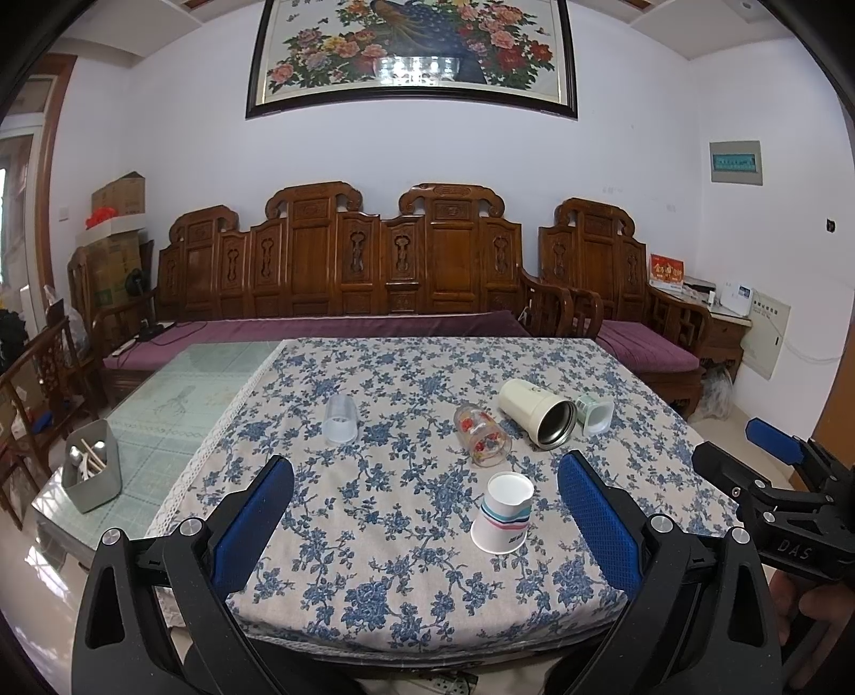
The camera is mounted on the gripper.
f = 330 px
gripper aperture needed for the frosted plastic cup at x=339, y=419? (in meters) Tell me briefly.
Roughly 0.06 meters.
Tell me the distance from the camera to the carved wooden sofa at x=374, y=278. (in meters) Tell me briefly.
It's roughly 1.56 meters from the lens.
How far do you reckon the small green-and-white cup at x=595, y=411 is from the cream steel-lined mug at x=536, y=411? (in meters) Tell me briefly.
My estimate is 0.14 meters.
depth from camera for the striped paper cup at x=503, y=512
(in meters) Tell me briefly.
0.32 meters or so.
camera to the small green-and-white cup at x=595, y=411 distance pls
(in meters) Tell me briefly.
About 0.54 meters.
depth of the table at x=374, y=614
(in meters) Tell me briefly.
About 0.26 meters.
